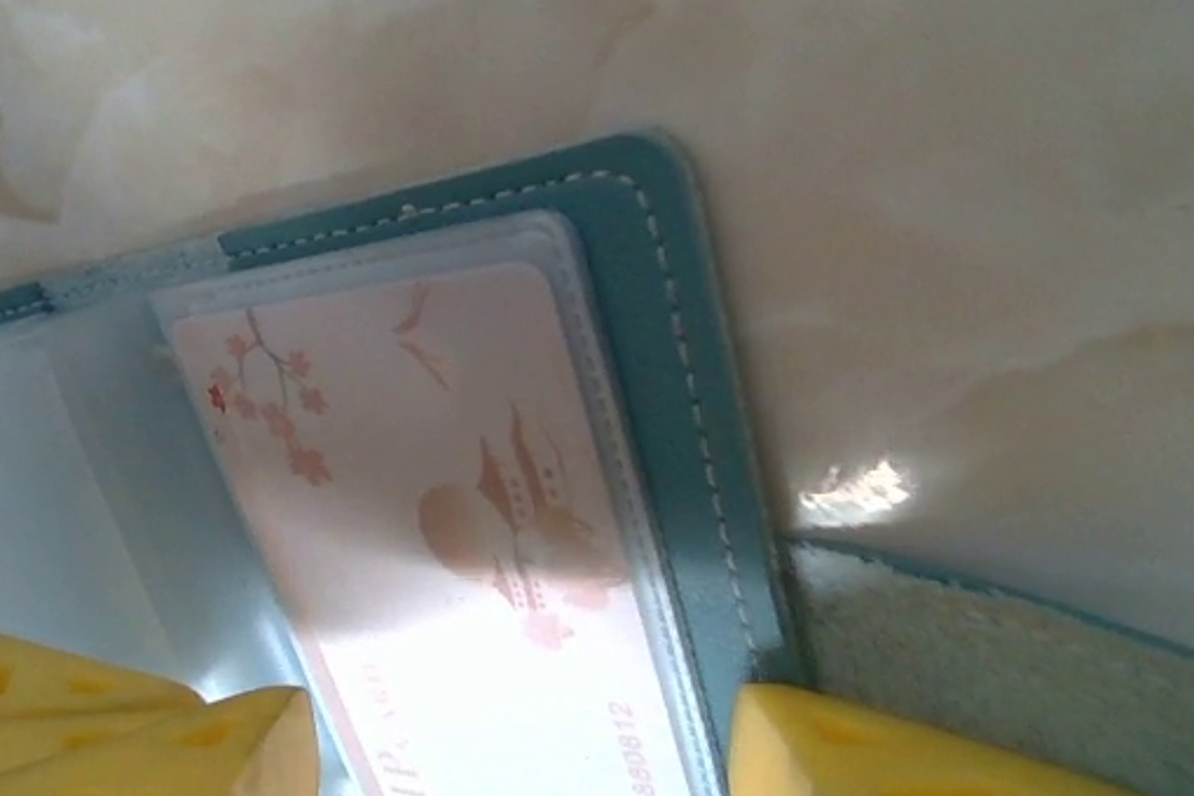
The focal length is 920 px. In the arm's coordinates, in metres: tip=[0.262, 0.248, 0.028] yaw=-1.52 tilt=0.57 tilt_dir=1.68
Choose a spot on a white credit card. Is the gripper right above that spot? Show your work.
White credit card: pixel (415, 464)
Spot straight below the gripper: (580, 659)
Gap right in the picture ≈ -0.021 m
Gap up in the picture ≈ 0.019 m
Picture right, in the arm's axes = (cos(yaw), sin(yaw)) = (cos(-1.52), sin(-1.52)) = (0.051, -0.999)
Picture up, in the arm's axes = (-sin(yaw), cos(yaw)) = (0.999, 0.051)
Move = gap right × picture right + gap up × picture up = -0.021 × (0.051, -0.999) + 0.019 × (0.999, 0.051) = (0.018, 0.022) m
Target = tip + move = (0.262, 0.248) + (0.018, 0.022) = (0.280, 0.270) m
Distance to move = √(0.018² + 0.022²) = 0.028 m
Lined up (within 0.02 m)? 0.028 ≥ 0.02, so no
